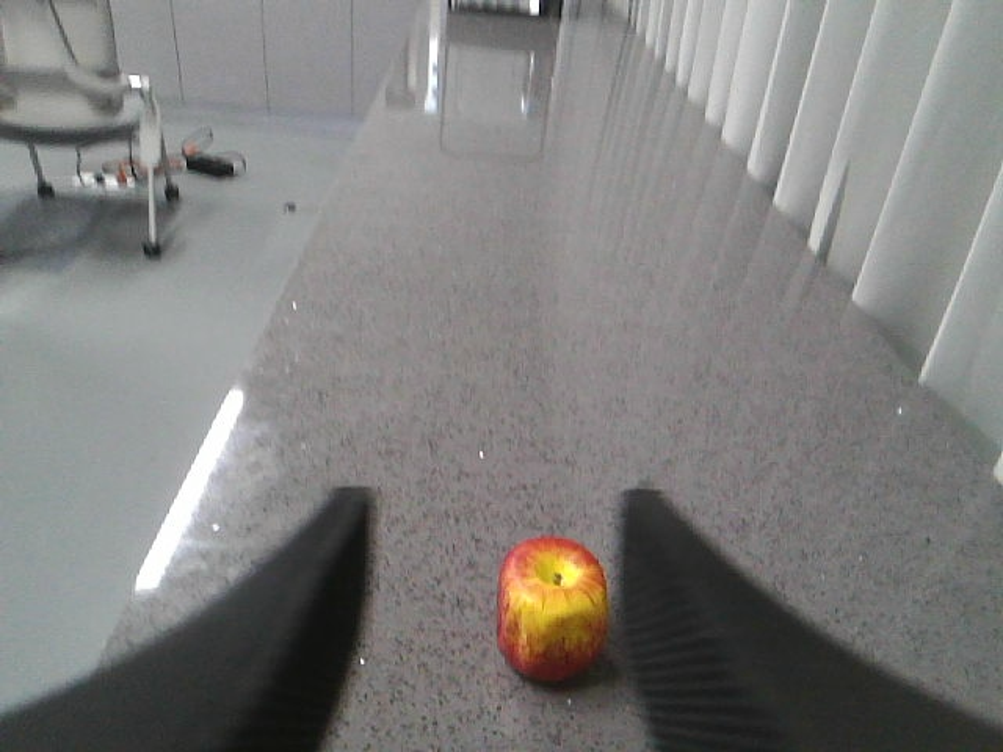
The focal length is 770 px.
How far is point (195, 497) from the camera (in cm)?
56.2
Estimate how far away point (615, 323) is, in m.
0.828
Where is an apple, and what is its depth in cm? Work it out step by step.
Location: (552, 580)
Edge pixels: (552, 538), (552, 680)
Apparent span = 680 - 538 = 142 px
Real span ≈ 7.8 cm
Distance = focal length * real span / apparent span = 770 * 7.8 / 142 = 42.3 cm
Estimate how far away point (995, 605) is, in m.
0.544
